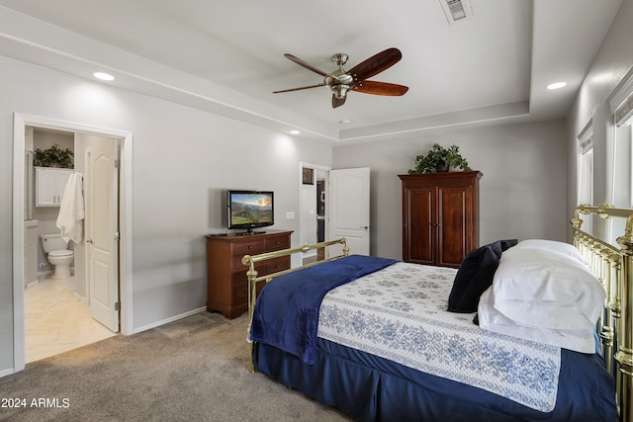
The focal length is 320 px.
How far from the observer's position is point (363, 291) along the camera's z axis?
87.7 inches

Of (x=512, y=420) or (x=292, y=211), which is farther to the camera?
(x=292, y=211)

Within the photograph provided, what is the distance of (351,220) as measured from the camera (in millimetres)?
5688

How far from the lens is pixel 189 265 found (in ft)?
12.3

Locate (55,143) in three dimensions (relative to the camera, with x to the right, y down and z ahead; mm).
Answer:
(-4748, -1225, 5793)

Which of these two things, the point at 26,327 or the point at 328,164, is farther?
the point at 328,164

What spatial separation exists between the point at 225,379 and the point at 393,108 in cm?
380

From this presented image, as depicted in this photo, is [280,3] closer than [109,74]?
Yes

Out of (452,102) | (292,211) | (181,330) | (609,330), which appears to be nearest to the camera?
(609,330)

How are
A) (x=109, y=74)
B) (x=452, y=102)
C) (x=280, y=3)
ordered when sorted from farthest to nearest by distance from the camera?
(x=452, y=102) > (x=109, y=74) > (x=280, y=3)

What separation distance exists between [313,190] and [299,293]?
478cm

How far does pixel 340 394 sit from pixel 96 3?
3.05 metres

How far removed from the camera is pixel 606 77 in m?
2.09

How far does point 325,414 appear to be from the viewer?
6.68ft

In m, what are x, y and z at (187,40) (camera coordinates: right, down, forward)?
(-1.06, -1.41, 2.61)

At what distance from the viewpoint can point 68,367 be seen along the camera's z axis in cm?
259

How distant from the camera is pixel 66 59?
252cm

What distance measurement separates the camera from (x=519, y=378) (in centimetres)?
145

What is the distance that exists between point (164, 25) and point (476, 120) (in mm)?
3882

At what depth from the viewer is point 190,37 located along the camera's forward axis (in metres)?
2.57

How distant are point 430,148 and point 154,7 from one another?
13.7 feet

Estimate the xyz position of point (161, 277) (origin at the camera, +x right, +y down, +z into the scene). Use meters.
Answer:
(-1.70, 0.73, 3.49)

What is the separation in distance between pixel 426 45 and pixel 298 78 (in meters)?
1.32
